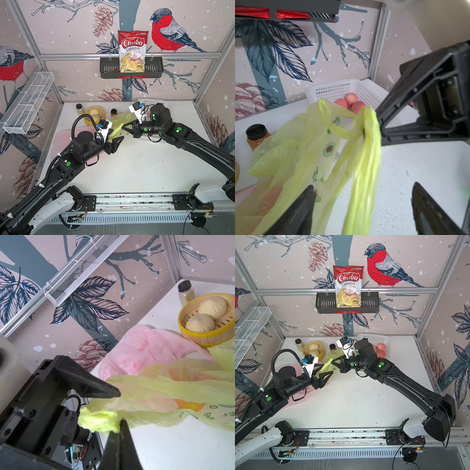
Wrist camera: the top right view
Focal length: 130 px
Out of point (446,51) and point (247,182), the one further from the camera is point (247,182).
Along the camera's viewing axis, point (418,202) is 0.082 metres out.
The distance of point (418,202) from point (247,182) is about 0.440 metres.
